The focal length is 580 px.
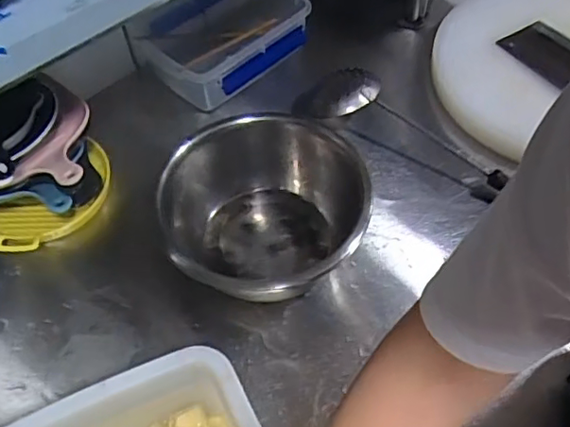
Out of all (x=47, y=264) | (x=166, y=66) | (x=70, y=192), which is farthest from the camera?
(x=166, y=66)

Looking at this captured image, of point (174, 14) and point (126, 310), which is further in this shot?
point (174, 14)

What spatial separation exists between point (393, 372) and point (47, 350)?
1.541ft

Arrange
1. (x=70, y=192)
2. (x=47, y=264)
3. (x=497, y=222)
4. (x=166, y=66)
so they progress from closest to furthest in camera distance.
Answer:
(x=497, y=222) < (x=70, y=192) < (x=47, y=264) < (x=166, y=66)

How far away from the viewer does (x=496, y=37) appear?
907 millimetres

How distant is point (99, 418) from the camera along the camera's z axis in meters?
0.536

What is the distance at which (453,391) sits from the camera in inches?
14.40

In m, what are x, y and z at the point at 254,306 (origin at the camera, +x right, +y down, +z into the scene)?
(-0.037, 0.114, 0.709)

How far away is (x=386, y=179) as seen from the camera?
82.0cm

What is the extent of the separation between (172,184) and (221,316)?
17.6 cm

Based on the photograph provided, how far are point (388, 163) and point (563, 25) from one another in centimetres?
40.6

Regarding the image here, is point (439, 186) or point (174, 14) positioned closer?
point (439, 186)

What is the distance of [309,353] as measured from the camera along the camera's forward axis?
67.6 cm

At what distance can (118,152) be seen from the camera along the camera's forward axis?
2.996 feet

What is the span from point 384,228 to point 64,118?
17.13 inches

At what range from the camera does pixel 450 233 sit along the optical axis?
0.761 metres

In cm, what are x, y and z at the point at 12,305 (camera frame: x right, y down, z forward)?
(-32.7, 11.1, 70.6)

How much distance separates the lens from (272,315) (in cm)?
70.5

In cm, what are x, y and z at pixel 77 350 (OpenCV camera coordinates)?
(-24.3, 16.2, 68.8)

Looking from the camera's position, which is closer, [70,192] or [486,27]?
[70,192]

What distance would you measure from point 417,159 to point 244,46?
314 mm

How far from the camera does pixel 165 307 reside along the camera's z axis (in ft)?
2.361

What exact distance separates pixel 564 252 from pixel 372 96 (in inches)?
23.69
